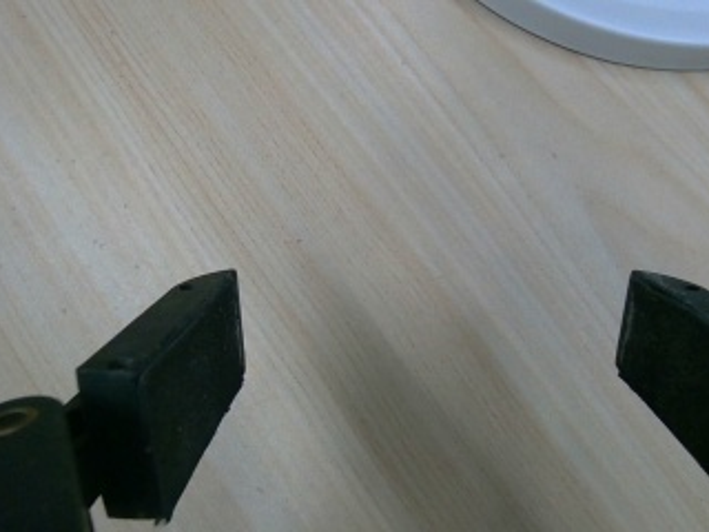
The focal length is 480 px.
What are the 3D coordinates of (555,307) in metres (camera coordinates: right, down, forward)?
(0.059, 0.012, 0.137)

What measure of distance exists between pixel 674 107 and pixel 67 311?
19.4 cm

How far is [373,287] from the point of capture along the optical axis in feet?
0.461

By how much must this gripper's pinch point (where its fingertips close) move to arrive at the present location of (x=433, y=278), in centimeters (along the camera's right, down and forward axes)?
(0.6, -0.3, 2.9)

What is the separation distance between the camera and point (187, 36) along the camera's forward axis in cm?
15.5

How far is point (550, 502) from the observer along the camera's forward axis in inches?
5.09

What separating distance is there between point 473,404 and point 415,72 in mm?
102

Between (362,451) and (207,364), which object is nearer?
(207,364)

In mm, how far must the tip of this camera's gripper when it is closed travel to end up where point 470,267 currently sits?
34

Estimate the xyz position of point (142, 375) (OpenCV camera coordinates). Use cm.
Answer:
(-2.7, 1.4, 6.3)

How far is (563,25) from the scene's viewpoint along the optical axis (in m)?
0.140

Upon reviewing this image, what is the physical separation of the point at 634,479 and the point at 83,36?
21.2cm

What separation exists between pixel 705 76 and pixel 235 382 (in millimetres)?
166

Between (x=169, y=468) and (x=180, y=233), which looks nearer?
(x=169, y=468)

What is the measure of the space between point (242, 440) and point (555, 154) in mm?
124

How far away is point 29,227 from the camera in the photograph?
148 mm

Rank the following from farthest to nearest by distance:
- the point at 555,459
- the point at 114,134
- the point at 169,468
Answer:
the point at 114,134 → the point at 555,459 → the point at 169,468

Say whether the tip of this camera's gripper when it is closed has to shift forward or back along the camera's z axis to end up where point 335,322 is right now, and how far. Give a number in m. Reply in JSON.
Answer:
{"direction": "forward", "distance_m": 0.028}

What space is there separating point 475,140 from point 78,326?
0.129m

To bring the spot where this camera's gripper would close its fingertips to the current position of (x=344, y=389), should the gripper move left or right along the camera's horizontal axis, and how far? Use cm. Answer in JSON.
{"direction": "left", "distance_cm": 2.0}

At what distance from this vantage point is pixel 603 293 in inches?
5.38

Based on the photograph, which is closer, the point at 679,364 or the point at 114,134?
the point at 679,364

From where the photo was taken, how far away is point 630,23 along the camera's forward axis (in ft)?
0.446

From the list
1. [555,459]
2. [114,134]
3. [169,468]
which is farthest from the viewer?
[114,134]

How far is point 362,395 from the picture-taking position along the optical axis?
13.6 centimetres

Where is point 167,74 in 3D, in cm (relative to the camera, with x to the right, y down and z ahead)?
(-5.8, -6.0, 15.3)

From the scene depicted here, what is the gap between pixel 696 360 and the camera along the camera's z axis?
0.073 meters
